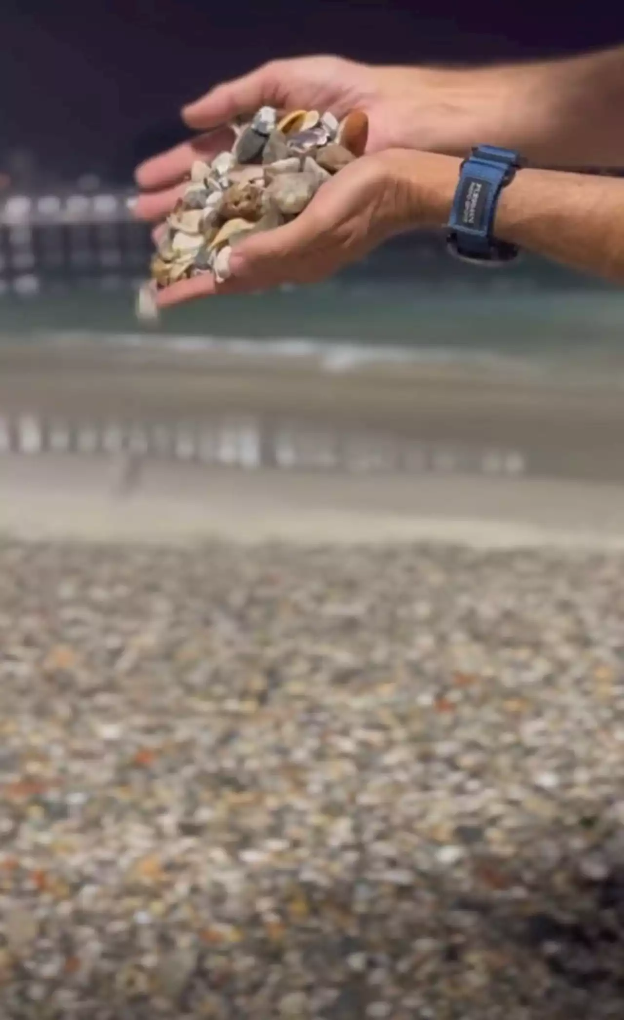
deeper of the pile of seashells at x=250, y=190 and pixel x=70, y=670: pixel x=70, y=670
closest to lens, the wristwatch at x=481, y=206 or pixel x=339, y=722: the wristwatch at x=481, y=206
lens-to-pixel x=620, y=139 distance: 87.0 centimetres
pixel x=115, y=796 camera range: 100.8 centimetres
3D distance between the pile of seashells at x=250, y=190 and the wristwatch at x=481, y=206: 15.5 centimetres
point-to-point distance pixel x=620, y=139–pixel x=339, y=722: 42.5 centimetres
